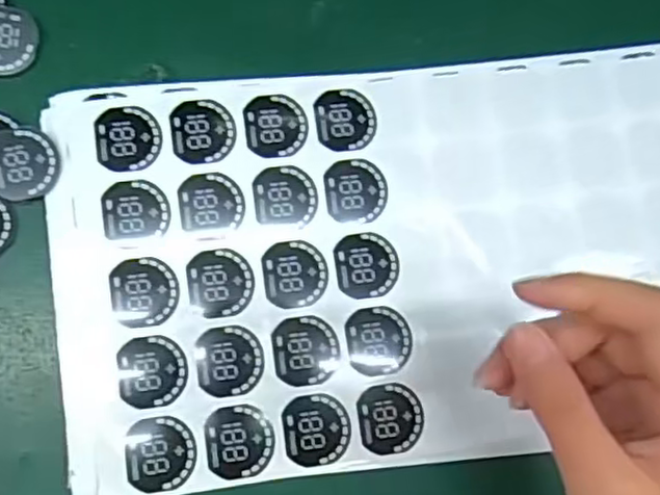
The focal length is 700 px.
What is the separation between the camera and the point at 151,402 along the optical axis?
28.9 cm

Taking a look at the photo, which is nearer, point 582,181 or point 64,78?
point 64,78

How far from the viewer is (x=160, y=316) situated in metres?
0.296

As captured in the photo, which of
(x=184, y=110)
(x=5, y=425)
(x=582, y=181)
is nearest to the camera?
(x=5, y=425)

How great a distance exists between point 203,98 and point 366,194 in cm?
8.6

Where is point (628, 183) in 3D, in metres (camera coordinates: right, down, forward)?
(0.143, -0.031, 0.346)

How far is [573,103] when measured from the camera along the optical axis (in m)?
0.348

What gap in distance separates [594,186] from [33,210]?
0.849ft

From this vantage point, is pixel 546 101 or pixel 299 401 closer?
pixel 299 401

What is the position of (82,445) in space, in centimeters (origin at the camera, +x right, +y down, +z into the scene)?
(-10.2, 8.1, 28.1)

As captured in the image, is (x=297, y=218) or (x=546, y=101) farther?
(x=546, y=101)

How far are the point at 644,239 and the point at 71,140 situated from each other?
0.269 metres

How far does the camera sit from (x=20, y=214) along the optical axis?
294mm

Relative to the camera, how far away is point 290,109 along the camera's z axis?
1.045 ft

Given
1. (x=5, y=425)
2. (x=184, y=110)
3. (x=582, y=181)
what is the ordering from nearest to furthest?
(x=5, y=425), (x=184, y=110), (x=582, y=181)

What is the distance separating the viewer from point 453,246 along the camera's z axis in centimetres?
32.9

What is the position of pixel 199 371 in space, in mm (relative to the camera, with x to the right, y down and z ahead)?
(-56, 53, 295)

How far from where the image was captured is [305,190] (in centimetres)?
31.5

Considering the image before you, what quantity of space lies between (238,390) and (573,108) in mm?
209

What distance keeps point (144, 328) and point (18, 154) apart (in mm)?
93

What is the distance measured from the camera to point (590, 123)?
1.139 feet

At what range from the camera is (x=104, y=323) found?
0.290 m

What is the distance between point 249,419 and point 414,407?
7.2 cm
